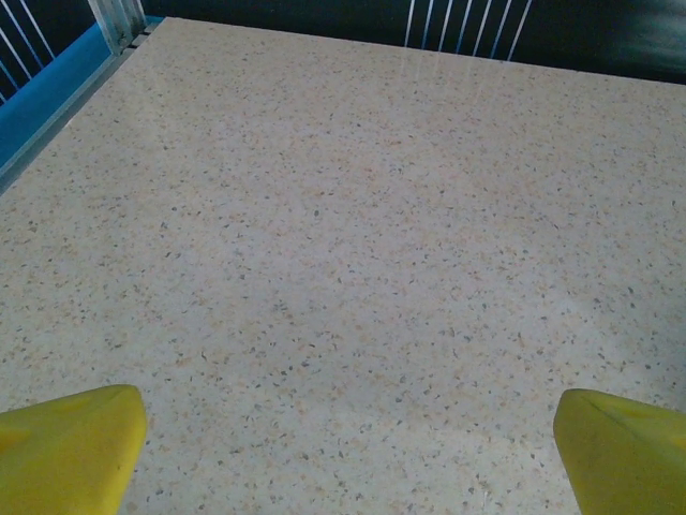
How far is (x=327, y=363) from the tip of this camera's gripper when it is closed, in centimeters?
13.9

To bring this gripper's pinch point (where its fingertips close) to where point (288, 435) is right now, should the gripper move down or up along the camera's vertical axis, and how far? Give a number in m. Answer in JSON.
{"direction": "down", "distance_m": 0.054}

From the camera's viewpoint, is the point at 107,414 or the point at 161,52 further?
the point at 161,52

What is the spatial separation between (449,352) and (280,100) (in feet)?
0.859

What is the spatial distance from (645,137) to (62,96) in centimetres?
55.4

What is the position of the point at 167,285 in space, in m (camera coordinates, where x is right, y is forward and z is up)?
(-0.107, 0.254, -0.018)

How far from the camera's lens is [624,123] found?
1.217ft

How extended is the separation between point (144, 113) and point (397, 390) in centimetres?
30.6

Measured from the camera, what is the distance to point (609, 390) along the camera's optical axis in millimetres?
226

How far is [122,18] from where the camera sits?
1.508ft

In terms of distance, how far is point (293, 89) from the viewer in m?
0.380

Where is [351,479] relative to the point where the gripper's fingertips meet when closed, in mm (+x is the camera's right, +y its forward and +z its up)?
(3, 103, -71)

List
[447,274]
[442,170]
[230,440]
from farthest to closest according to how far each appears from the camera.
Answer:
[442,170]
[447,274]
[230,440]

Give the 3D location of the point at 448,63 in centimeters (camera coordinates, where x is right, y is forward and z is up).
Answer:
(10.6, 41.7, 19.4)

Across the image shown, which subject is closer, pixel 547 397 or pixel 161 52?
pixel 547 397

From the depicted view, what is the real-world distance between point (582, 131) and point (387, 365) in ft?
0.931

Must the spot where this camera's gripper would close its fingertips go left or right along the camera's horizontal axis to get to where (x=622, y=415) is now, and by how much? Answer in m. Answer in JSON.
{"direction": "right", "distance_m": 0.050}

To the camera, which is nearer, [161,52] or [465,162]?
[465,162]

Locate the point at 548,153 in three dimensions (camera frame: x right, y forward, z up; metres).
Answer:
(0.169, 0.341, 0.085)

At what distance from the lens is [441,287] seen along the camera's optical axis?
26.1 cm

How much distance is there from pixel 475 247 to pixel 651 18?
32.2 centimetres

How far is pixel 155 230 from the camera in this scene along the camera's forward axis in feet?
0.914

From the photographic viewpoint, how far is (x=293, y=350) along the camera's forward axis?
0.763ft

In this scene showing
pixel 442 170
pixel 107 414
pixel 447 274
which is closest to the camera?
pixel 107 414

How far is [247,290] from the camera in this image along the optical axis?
0.835 ft

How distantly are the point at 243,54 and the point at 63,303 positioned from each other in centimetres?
29.2

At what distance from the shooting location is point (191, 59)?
1.325 ft
